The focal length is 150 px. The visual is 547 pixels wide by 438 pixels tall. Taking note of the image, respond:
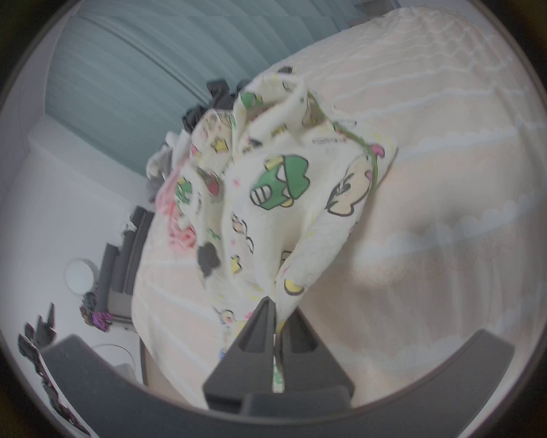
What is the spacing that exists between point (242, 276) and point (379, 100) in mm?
257

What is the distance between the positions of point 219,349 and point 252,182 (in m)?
0.194

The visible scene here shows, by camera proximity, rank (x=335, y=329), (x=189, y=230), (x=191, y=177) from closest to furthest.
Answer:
(x=335, y=329) < (x=191, y=177) < (x=189, y=230)

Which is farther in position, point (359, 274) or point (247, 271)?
point (247, 271)

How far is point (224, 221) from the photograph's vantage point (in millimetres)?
175

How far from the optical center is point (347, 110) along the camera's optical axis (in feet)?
0.508

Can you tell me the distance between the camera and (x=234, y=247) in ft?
0.465

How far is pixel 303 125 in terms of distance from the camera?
0.145 m

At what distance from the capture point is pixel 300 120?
0.141 m

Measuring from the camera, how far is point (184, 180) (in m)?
0.213

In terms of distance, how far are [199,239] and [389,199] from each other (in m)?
0.198

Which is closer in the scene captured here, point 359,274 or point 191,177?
point 359,274

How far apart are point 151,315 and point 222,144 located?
48.7 cm

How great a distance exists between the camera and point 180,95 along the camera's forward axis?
3.109ft

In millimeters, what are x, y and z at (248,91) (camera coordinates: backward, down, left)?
(-142, -154, 29)

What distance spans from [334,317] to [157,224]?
76.8 centimetres

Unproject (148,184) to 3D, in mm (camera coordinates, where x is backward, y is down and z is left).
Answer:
(-338, -98, 356)

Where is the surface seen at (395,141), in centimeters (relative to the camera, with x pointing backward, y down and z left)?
(-10.2, -7.2, -11.4)

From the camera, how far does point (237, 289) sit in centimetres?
12.7

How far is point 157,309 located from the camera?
0.278m

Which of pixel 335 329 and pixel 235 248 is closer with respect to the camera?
pixel 335 329

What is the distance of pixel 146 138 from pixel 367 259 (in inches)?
85.53

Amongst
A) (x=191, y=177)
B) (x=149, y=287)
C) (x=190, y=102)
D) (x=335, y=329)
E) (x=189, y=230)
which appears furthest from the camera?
(x=190, y=102)
